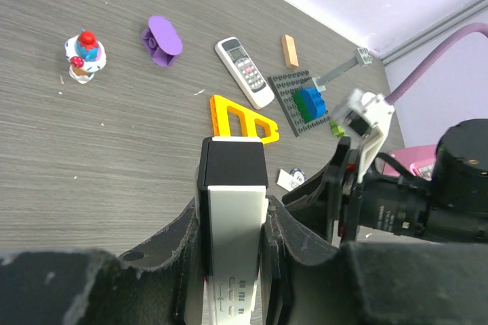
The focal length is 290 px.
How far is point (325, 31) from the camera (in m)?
0.773
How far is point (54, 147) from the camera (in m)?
0.315
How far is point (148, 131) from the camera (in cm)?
38.7
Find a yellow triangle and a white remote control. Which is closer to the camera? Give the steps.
Yellow triangle: pixel (222, 105), depth ≈ 45.7 cm
White remote control: pixel (234, 57), depth ≈ 50.6 cm
Comparison: 45.7 < 50.6
Closer to the camera: yellow triangle
